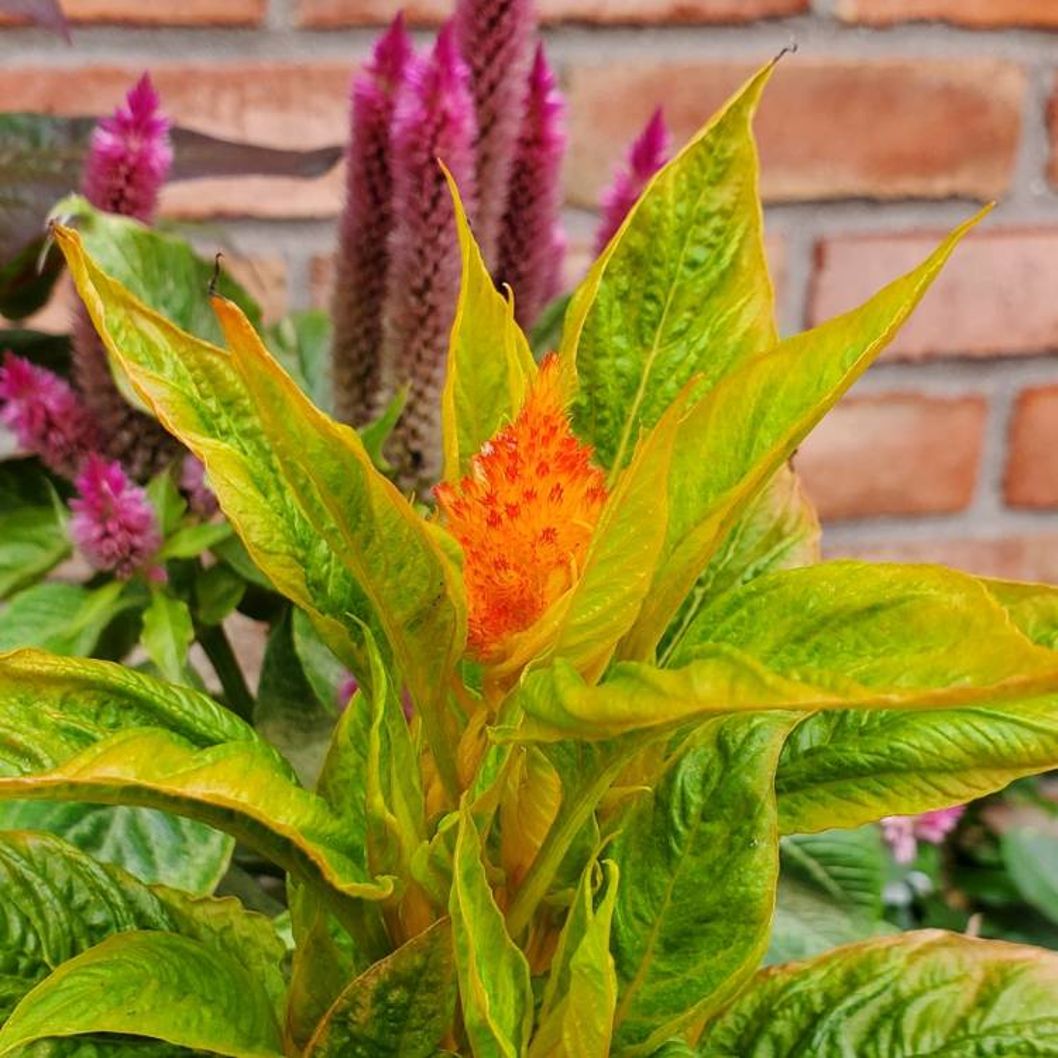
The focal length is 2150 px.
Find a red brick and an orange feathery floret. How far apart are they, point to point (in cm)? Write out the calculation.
Red brick: at (816, 122), depth ≈ 95.9 cm
Orange feathery floret: at (524, 515), depth ≈ 41.0 cm
Gap in the image plane ≈ 22.1 cm
Depth gap = 95.9 - 41.0 = 54.9 cm
Distance = √(gap in the image plane² + depth gap²) = √(22.1² + 54.9²) = 59.2 cm
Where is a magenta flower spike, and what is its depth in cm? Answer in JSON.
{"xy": [425, 246], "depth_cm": 60.1}
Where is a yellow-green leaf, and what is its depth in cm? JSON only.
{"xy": [762, 433], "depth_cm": 42.1}
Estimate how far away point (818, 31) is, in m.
0.94
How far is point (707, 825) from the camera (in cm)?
44.5
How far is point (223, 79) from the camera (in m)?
0.88
